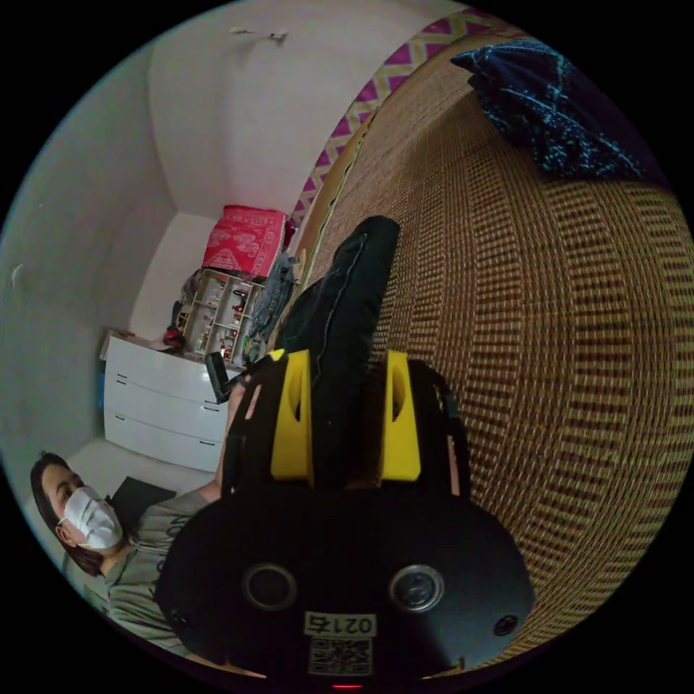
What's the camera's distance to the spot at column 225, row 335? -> about 2913 mm
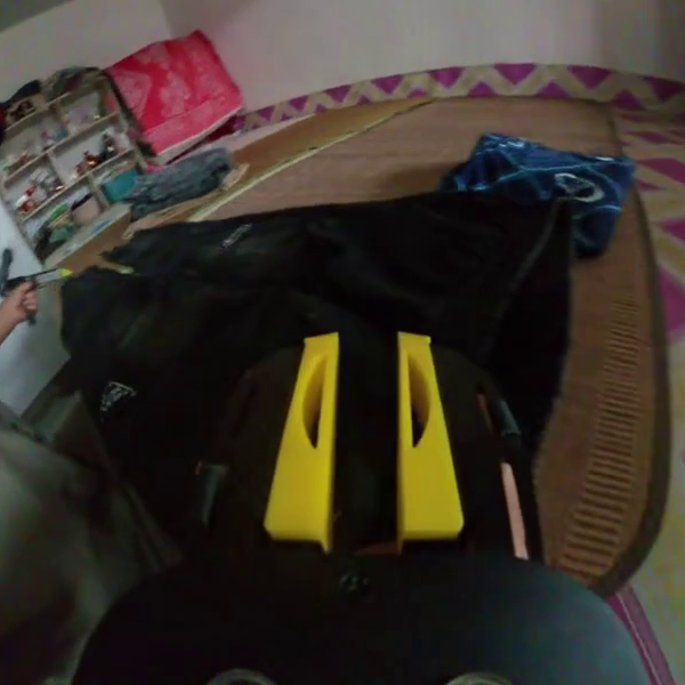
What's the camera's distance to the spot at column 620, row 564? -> about 139 mm
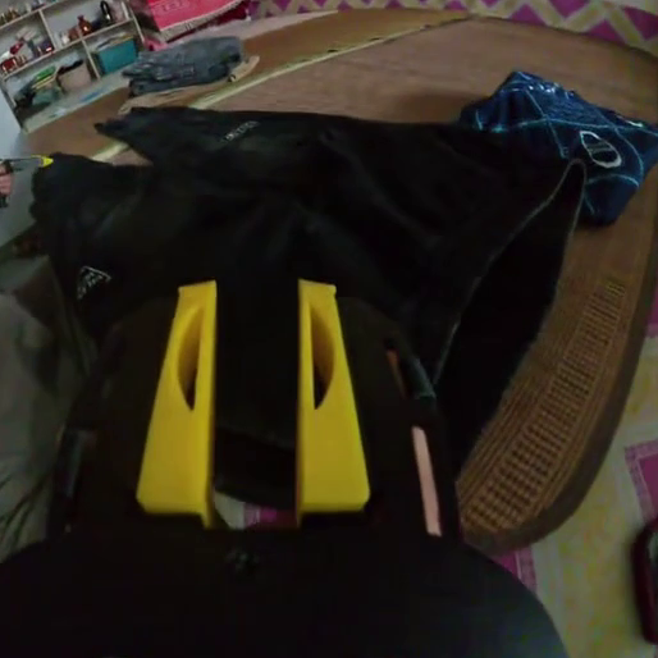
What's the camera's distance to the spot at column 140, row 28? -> about 2179 mm
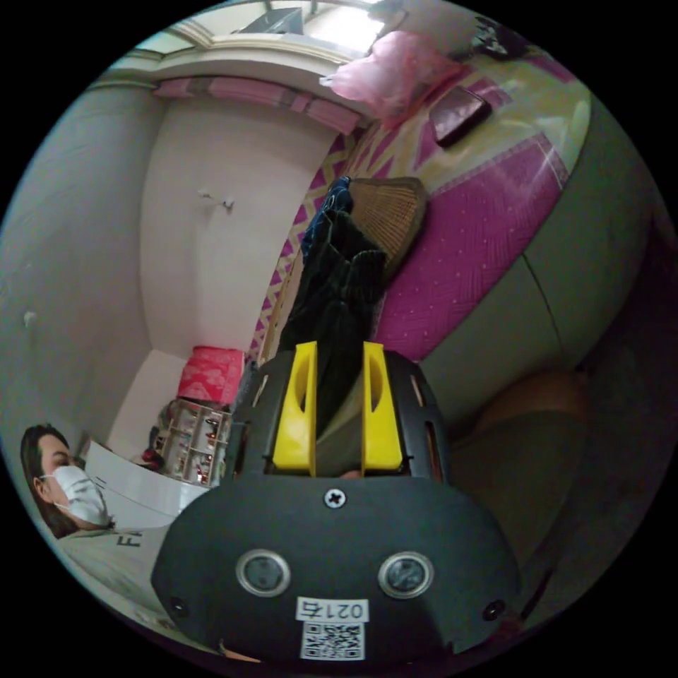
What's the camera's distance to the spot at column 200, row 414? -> about 2883 mm
